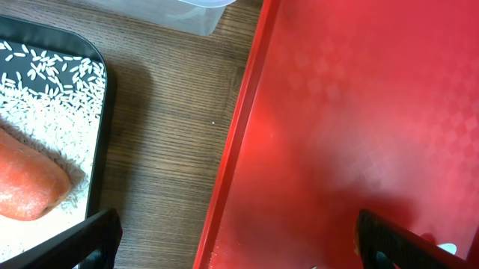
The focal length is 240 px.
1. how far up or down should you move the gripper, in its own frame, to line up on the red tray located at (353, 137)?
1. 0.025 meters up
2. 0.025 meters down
2
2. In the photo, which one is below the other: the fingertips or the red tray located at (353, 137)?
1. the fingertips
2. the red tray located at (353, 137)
1
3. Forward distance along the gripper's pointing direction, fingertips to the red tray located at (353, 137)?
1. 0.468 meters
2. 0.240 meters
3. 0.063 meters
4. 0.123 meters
4
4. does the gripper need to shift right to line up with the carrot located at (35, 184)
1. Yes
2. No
2
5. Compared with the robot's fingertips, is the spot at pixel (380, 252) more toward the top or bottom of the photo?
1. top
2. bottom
2
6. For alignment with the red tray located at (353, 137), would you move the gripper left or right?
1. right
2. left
1
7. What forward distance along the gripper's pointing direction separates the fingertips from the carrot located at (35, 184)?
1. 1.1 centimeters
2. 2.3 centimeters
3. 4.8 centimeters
3
